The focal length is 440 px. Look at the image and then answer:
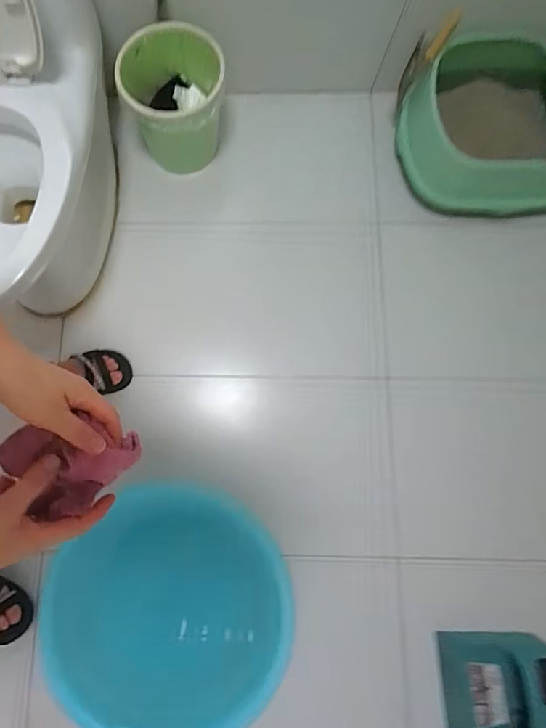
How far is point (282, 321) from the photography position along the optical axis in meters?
1.18

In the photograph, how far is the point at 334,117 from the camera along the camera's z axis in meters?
1.15

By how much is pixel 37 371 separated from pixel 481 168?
1.02 m

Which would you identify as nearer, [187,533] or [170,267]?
[187,533]

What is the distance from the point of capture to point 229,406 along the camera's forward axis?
3.689 feet

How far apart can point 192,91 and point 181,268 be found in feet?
1.39

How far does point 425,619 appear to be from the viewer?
112.7 cm

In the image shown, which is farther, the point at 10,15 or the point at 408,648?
the point at 408,648

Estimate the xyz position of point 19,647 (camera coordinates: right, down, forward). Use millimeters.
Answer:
(-650, 720, 1099)

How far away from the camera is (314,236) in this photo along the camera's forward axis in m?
1.16

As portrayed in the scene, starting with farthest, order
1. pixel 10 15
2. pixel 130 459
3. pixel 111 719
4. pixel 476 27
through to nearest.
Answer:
1. pixel 476 27
2. pixel 111 719
3. pixel 10 15
4. pixel 130 459

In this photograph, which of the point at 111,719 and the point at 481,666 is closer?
the point at 111,719

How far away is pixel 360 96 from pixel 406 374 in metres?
0.72

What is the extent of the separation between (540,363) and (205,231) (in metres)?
0.84

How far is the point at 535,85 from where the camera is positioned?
1.11m

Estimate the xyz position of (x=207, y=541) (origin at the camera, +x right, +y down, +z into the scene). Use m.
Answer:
(-0.141, 0.363, 0.920)

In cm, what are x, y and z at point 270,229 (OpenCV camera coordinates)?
(-1.2, -35.4, 114.1)

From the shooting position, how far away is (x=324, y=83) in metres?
1.11

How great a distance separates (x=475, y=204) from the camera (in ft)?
3.55

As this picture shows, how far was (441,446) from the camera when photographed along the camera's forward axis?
113.3cm

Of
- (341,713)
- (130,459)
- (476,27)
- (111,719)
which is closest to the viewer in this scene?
(130,459)

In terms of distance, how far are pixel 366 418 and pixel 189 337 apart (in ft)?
1.61

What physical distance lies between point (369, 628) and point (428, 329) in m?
0.75
